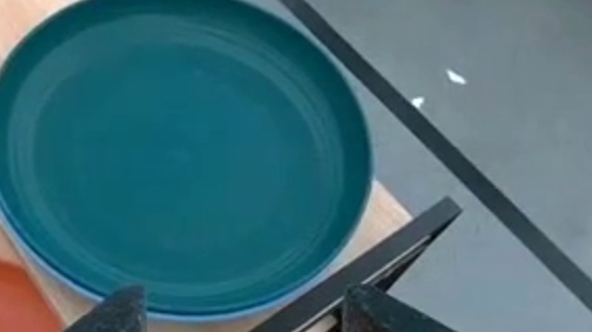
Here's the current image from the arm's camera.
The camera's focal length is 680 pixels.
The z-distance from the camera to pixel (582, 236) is 178.7cm.
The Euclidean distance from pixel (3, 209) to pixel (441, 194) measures 151.8cm.
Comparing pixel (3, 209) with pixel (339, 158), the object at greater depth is pixel (339, 158).
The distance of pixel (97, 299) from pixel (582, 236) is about 169.3cm.
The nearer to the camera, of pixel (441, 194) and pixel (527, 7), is pixel (441, 194).
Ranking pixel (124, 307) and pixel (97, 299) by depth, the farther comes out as pixel (97, 299).
